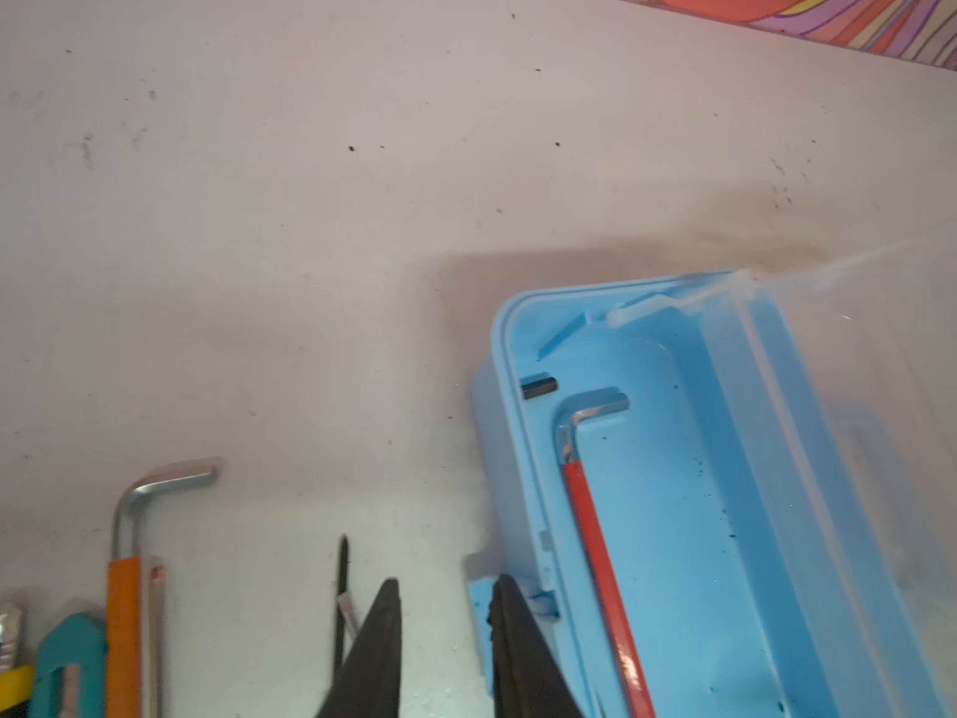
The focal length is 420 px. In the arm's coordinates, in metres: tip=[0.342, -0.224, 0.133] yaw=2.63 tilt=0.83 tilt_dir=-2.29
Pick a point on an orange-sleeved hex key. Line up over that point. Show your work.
Orange-sleeved hex key: pixel (126, 616)
Going straight down, the gripper lands at: (383, 565)
Gap right in the picture ≈ -0.107 m
Gap up in the picture ≈ -0.016 m
Picture right, in the arm's axes = (cos(yaw), sin(yaw)) = (cos(2.63), sin(2.63)) = (-0.872, 0.490)
Picture up, in the arm's axes = (-sin(yaw), cos(yaw)) = (-0.490, -0.872)
Move = gap right * picture right + gap up * picture up = -0.107 * (-0.872, 0.490) + (-0.016) * (-0.490, -0.872) = (0.101, -0.038) m
Target = tip + move = (0.342, -0.224) + (0.101, -0.038) = (0.443, -0.262) m
Distance to move = sqrt(0.101^2 + (-0.038)^2) = 0.108 m
Lined up already (within 0.02 m)? 0.108 >= 0.02, so no
